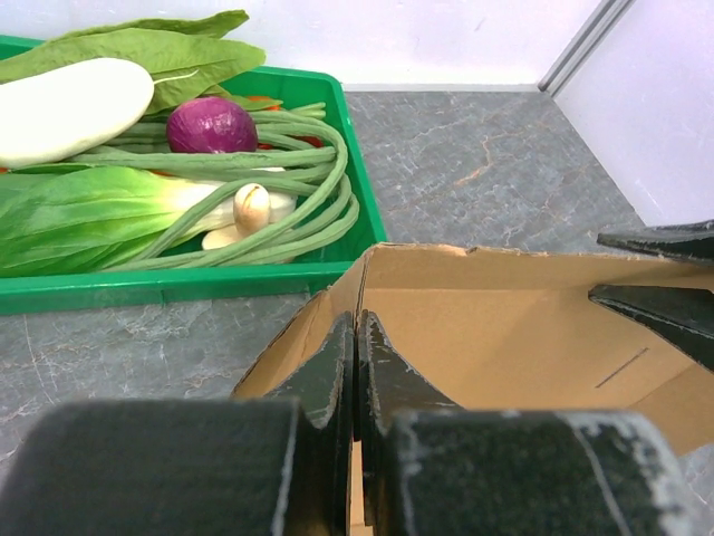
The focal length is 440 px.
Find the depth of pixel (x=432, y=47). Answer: 607 mm
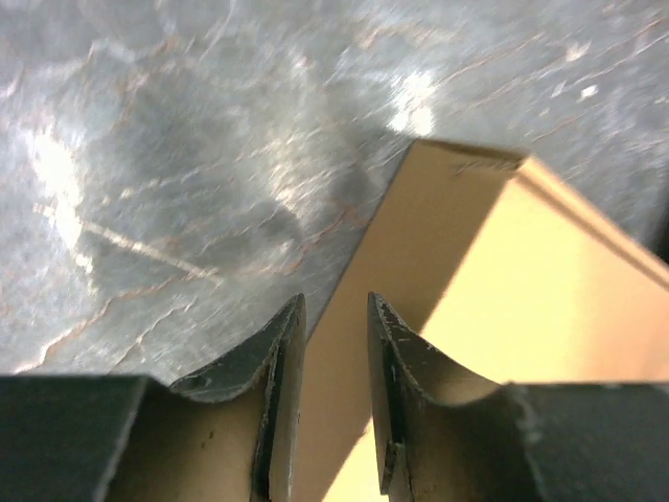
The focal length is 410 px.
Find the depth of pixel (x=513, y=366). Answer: 172 mm
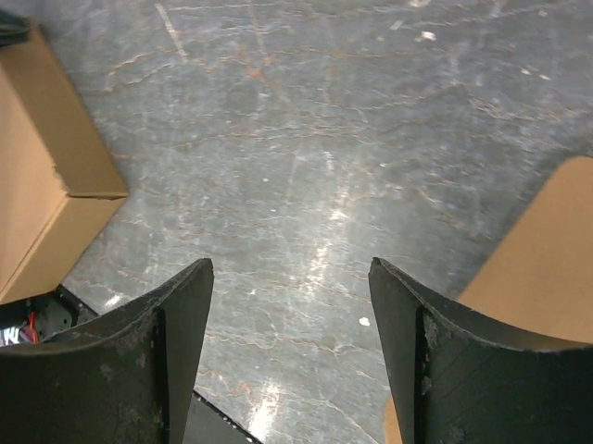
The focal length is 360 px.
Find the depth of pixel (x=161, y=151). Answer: 351 mm
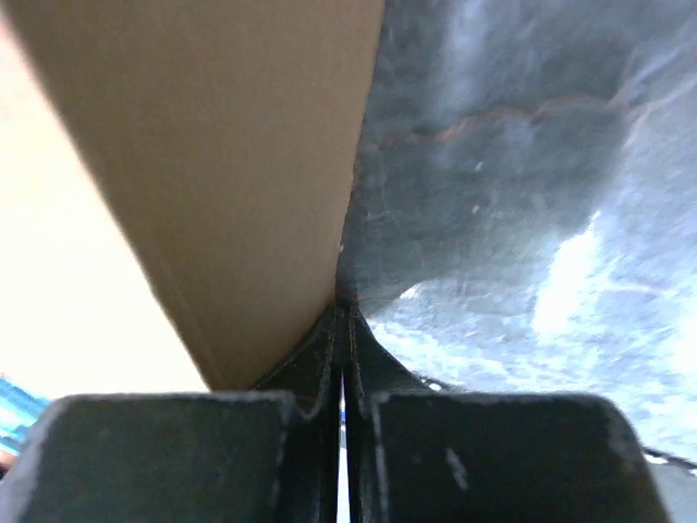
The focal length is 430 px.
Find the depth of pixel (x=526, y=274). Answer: 105 mm
